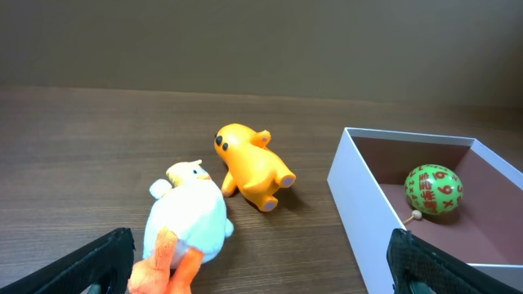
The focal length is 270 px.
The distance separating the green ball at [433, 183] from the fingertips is 31.2 centimeters.
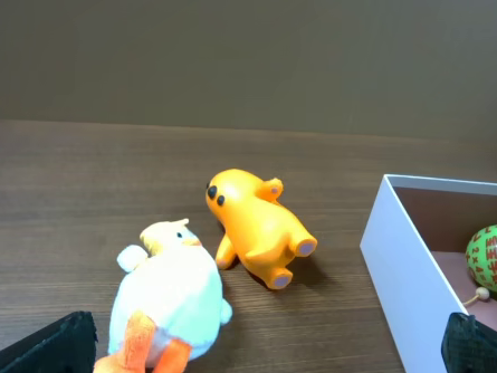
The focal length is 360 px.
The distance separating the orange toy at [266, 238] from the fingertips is 21.1 centimeters.
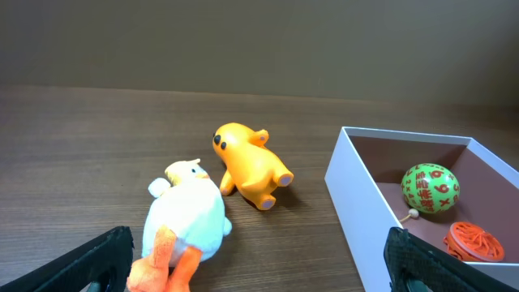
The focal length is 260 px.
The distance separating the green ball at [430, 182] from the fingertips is 31.2 centimeters.
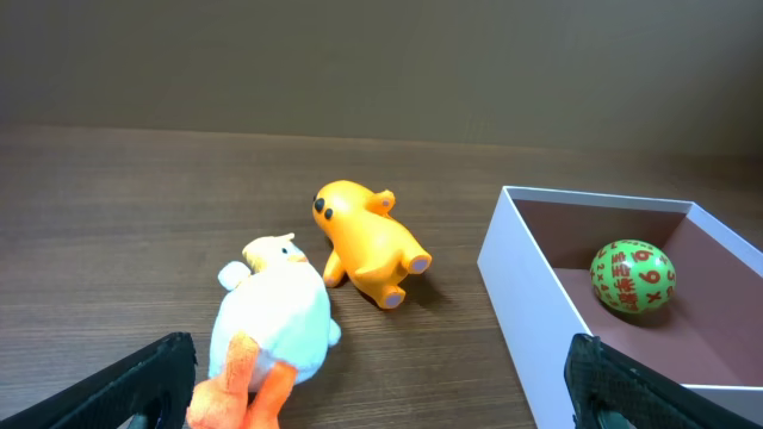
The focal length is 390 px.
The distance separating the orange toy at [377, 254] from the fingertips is 21.1 centimeters.
